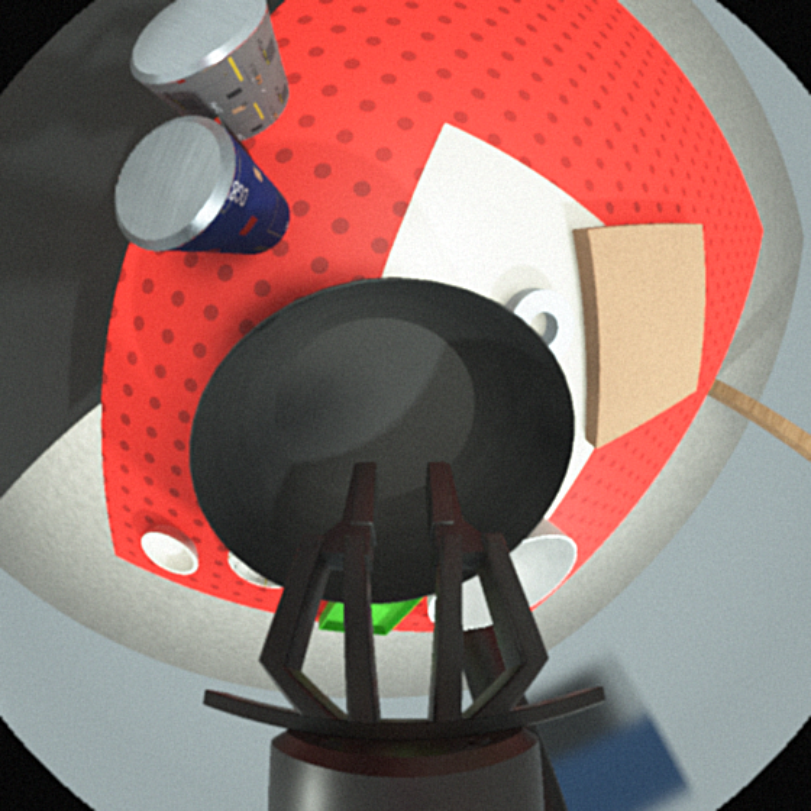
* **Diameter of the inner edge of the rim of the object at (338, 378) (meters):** 0.241 meters
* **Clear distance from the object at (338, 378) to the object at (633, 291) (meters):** 0.104 meters
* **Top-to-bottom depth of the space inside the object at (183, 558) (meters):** 0.018 meters
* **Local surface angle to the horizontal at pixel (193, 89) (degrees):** 90 degrees
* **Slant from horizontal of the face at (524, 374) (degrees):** 75 degrees
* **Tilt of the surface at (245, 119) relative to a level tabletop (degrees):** 90 degrees
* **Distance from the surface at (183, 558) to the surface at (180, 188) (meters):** 0.406 meters
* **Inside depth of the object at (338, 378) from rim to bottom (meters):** 0.100 meters
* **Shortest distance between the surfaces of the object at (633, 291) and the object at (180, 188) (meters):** 0.234 meters
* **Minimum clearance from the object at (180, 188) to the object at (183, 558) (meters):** 0.299 meters
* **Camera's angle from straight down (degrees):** 27 degrees
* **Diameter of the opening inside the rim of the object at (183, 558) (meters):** 0.067 meters
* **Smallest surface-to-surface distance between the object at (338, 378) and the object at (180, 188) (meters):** 0.041 meters
